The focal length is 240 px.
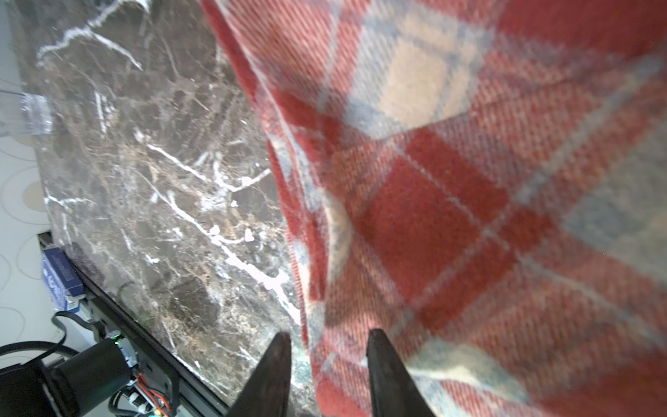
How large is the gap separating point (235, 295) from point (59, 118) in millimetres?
329

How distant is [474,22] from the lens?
7.4cm

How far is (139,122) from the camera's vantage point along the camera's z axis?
0.727ft

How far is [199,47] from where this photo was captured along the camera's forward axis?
0.169 metres

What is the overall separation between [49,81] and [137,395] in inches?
15.55

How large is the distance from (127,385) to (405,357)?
1.293 ft

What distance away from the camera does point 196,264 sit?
0.226 meters

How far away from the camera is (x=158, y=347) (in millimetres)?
298

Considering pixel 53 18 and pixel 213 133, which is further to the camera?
pixel 53 18

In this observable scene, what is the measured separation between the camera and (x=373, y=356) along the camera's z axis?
83mm

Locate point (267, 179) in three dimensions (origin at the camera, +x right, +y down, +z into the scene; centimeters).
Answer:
(-4.5, -1.9, 16.6)

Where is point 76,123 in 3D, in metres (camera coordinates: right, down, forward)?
(-0.306, -0.095, 0.281)

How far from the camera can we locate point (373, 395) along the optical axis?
8.3 cm

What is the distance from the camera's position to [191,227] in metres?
0.217

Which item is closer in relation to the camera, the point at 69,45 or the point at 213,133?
the point at 213,133

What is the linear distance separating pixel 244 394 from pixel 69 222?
476 millimetres

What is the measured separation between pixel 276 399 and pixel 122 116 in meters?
0.283

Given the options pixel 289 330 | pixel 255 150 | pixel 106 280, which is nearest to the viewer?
pixel 255 150

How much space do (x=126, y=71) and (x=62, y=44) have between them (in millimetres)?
129

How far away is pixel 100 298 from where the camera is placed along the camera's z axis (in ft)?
1.161

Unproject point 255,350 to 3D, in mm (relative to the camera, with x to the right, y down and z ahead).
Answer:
(-68, 116, 212)

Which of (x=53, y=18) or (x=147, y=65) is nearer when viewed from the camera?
(x=147, y=65)

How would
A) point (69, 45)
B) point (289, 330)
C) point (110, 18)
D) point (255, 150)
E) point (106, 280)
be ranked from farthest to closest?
point (106, 280), point (69, 45), point (110, 18), point (289, 330), point (255, 150)
